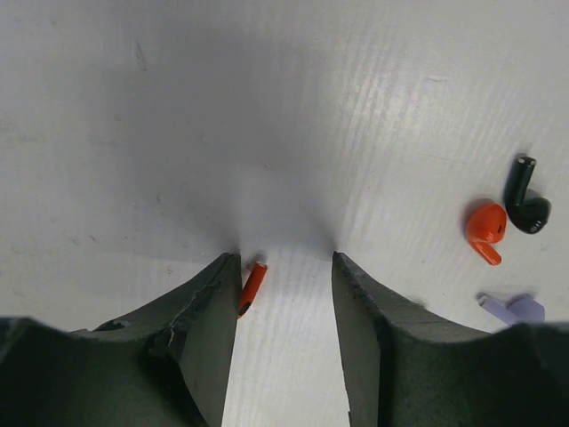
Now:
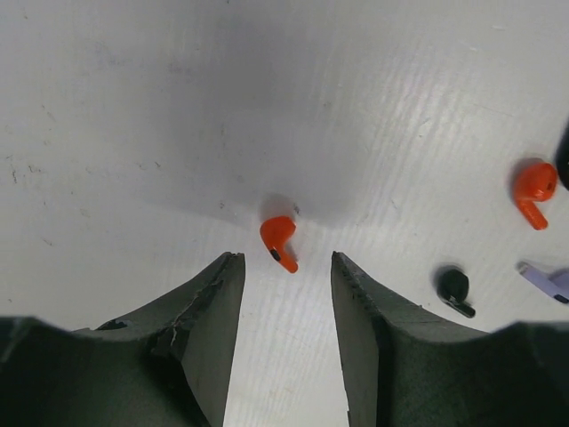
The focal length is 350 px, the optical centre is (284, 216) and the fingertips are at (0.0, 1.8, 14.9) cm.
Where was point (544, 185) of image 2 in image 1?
[494, 228]
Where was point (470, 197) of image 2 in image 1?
[424, 239]
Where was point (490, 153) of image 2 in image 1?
[440, 197]
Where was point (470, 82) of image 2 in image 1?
[413, 134]
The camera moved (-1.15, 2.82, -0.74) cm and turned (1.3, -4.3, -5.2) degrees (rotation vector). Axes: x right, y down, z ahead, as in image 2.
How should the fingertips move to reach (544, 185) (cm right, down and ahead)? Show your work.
In image 1: (494, 228)
Lens distortion: small
Without the rotation = (494, 228) rotated by (-1.3, 4.3, 5.2) degrees = (529, 258)
Parallax in y = 258 - 185 = 73 px
Pixels from centre = 258 - 216 = 42 px
Depth = (focal length · move down - pixels from centre · move ahead) / parallax = (350 · 2.82 - 42 · (-0.74)) / 73 = (987 - (-31.08)) / 73 = 1018.08 / 73 = 13.9 cm
Right of the camera = (x - centre x) · depth / focal length = (544 - 284) · 13.9 / 350 = 10.3 cm
Down from the camera = (y - centre y) · depth / focal length = (185 - 216) · 13.9 / 350 = -1.2 cm
Offset = (right, down, depth) - fingertips = (10.3, -1.2, 13.9) - (0.0, 1.8, 14.9) = (10.3, -3.0, -1.0) cm
Would the fingertips close on that exact spot? no
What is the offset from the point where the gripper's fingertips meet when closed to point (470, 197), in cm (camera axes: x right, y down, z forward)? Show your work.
In image 1: (424, 239)
Lens distortion: small
Without the rotation = (424, 239) rotated by (-1.3, 4.3, 5.2) degrees = (453, 262)
Parallax in y = 262 - 197 = 65 px
Pixels from centre = 262 - 216 = 46 px
Depth = (focal length · move down - pixels from centre · move ahead) / parallax = (350 · 2.82 - 46 · (-0.74)) / 65 = (987 - (-34.04)) / 65 = 1021.04 / 65 = 15.7 cm
Right of the camera = (x - centre x) · depth / focal length = (470 - 284) · 15.7 / 350 = 8.3 cm
Down from the camera = (y - centre y) · depth / focal length = (197 - 216) · 15.7 / 350 = -0.9 cm
Offset = (right, down, depth) - fingertips = (8.3, -0.9, 15.7) - (0.0, 1.8, 14.9) = (8.3, -2.7, 0.8) cm
Would the fingertips close on that exact spot? no
